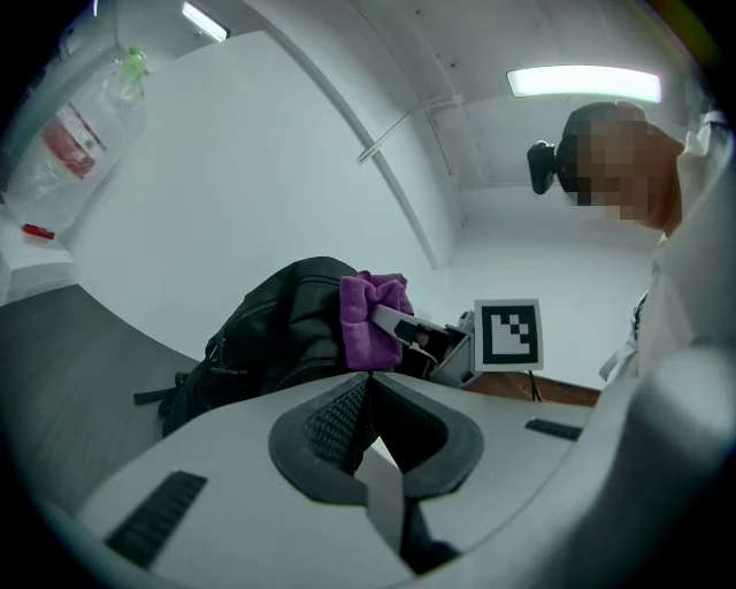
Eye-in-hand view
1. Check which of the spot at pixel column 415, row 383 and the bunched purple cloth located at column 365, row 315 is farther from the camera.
the bunched purple cloth located at column 365, row 315
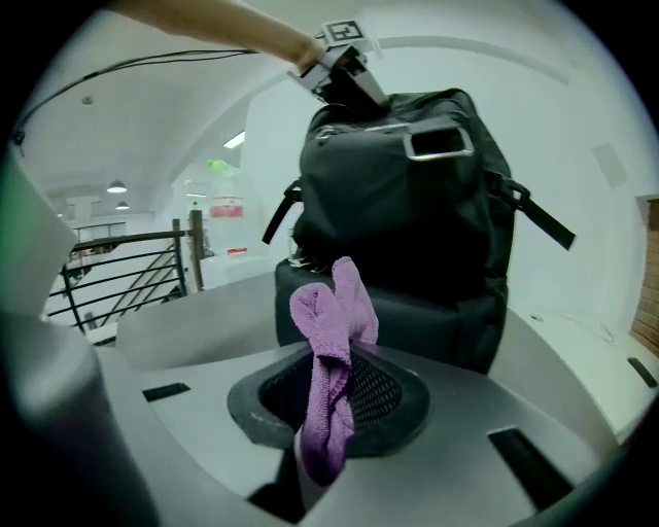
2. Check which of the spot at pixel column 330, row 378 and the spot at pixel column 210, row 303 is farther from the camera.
the spot at pixel column 210, row 303
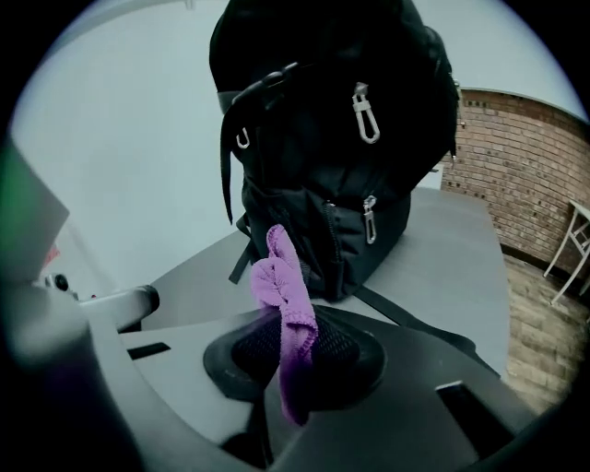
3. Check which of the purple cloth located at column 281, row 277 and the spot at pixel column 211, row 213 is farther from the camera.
the spot at pixel column 211, row 213
